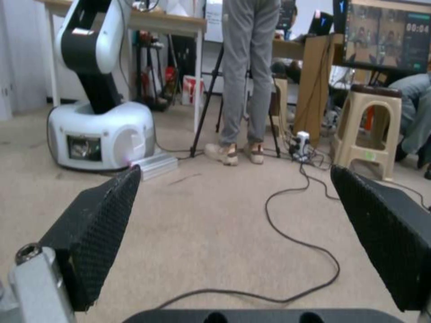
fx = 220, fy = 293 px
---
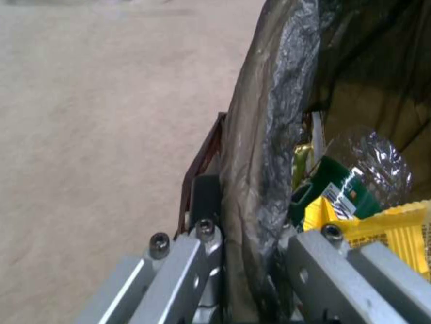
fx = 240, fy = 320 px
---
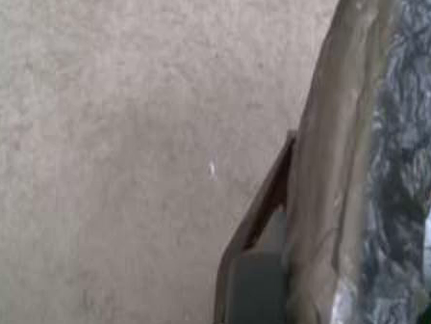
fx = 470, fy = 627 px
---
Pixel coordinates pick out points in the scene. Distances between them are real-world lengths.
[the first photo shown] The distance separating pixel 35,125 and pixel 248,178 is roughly 5.0 feet.
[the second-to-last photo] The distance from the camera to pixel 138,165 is 1.7 feet.
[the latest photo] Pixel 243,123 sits 1.4 feet from the camera.
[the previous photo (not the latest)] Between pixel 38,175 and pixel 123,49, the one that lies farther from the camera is pixel 123,49.
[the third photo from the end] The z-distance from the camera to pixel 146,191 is 3.4 feet.
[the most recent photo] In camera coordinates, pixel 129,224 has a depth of 1.3 feet.
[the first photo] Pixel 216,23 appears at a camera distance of 9.6 feet.
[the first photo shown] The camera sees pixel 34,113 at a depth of 5.7 feet.
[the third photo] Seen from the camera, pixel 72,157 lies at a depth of 1.3 feet.
